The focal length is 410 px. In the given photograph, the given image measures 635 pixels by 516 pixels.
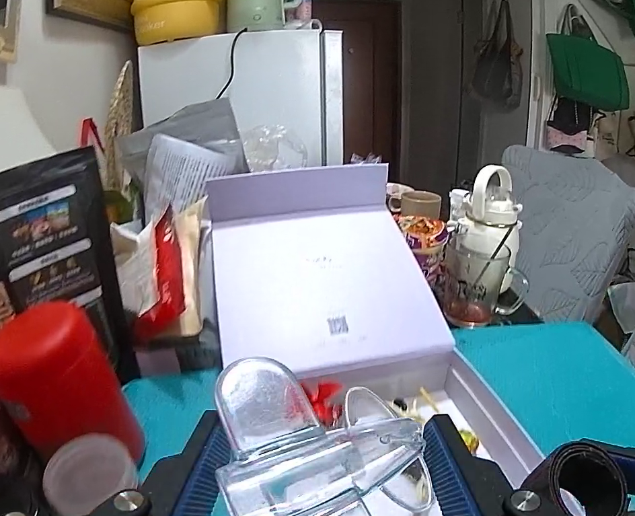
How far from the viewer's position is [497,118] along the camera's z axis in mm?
2128

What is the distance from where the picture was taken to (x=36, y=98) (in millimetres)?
546

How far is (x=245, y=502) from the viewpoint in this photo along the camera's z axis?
8.0cm

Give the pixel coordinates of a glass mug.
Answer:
(476, 281)

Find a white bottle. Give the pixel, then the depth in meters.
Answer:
(490, 220), 0.562 meters

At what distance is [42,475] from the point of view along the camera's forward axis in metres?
0.278

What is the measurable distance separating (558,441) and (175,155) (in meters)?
0.587

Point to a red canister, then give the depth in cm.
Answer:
[56,375], 24.5 cm

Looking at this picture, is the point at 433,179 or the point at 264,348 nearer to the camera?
the point at 264,348

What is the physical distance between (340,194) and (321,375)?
0.797 feet

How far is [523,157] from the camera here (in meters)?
0.914

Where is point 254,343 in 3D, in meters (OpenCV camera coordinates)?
(-0.058, 0.078, 0.373)

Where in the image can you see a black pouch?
(29, 247)

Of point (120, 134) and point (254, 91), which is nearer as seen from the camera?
point (120, 134)

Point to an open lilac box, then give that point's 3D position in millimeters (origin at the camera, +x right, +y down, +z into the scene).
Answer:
(493, 409), at (154, 128, 318)

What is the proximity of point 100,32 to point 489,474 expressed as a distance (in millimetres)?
1088

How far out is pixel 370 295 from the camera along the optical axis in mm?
420

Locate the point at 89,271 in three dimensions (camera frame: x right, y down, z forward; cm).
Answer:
(-21.8, 0.7, 35.3)

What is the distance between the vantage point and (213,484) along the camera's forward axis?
91 mm

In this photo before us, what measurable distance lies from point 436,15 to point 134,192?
3.304m

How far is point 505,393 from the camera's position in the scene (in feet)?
1.285

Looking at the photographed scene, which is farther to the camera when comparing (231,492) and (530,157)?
(530,157)
